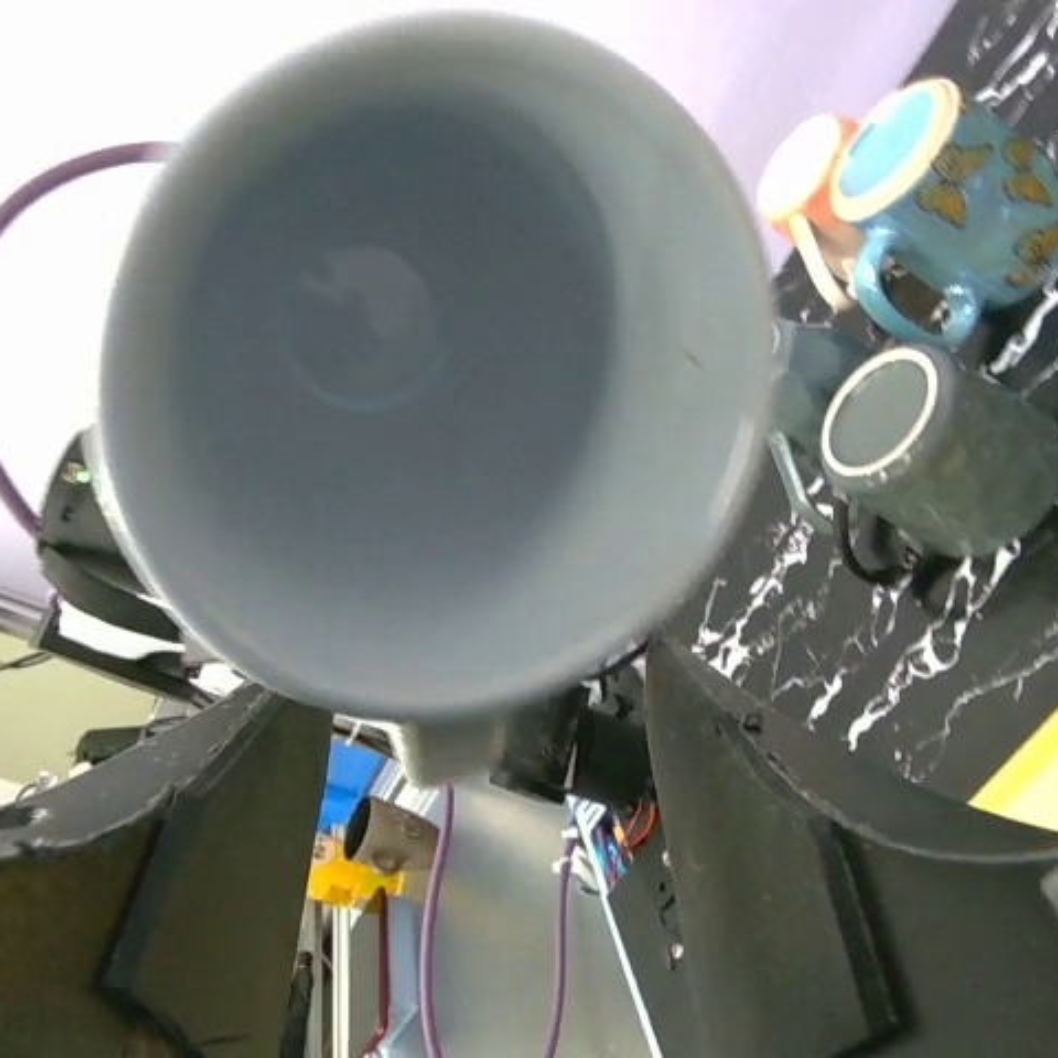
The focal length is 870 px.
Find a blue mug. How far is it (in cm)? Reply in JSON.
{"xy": [953, 197], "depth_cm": 45.2}
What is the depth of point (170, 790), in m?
0.081
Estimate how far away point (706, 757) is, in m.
0.103
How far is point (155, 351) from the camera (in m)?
0.092
